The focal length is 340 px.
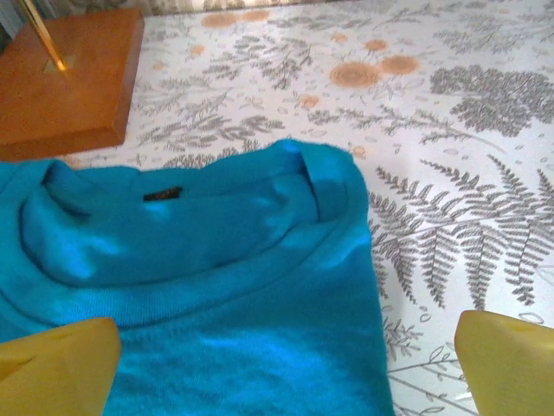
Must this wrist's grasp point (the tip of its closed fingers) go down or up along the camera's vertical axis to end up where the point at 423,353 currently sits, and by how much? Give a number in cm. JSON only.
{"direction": "down", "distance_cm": 2.8}

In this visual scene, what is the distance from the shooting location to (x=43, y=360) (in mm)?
68

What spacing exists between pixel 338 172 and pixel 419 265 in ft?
0.20

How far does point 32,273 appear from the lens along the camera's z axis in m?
0.13

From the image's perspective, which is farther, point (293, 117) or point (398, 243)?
point (293, 117)

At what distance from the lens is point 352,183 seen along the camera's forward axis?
168 mm

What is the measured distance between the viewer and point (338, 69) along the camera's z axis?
28.8 cm

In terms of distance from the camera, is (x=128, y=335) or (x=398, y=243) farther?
(x=398, y=243)

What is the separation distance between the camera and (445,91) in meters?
0.26

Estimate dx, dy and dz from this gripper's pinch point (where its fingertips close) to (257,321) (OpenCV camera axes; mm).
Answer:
(-10, 5, 23)

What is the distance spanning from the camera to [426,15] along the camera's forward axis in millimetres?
343

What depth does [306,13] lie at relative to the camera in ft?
1.19

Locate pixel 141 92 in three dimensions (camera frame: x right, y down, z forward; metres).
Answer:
(-0.118, -0.099, 0.286)

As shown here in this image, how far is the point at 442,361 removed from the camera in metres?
0.14

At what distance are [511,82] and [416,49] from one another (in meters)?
0.08

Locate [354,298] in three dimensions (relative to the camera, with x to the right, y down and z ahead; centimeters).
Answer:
(2.8, 3.4, 12.8)

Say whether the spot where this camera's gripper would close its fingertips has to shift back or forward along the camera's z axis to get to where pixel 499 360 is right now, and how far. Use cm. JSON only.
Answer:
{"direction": "back", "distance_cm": 1.8}

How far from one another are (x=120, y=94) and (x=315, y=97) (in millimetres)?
153

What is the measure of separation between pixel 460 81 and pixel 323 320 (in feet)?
0.79

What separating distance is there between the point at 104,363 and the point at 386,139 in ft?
0.67

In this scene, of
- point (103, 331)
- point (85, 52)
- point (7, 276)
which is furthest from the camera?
point (85, 52)

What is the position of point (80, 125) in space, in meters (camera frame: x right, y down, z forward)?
(-0.141, -0.059, 0.235)

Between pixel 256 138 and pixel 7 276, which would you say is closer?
pixel 7 276

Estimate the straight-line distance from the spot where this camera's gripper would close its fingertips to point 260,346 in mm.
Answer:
24

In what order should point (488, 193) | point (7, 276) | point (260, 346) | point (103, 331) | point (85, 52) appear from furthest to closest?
point (85, 52) > point (488, 193) > point (7, 276) > point (260, 346) > point (103, 331)

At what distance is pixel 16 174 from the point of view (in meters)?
0.18

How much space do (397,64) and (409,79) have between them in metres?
0.02
